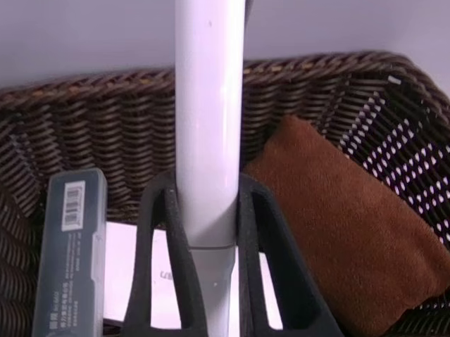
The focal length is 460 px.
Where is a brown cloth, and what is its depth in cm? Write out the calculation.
Pixel: (347, 230)
Opposite edges: (280, 122), (409, 309)
Size in pixels = sqrt((409 - 280)^2 + (309 - 122)^2) = 227 px
True size ≈ 13.1 cm
Depth = focal length * true size / size in pixels = 460 * 13.1 / 227 = 26.5 cm
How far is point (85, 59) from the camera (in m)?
0.255
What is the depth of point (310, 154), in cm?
26.9
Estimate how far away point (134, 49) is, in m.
0.255
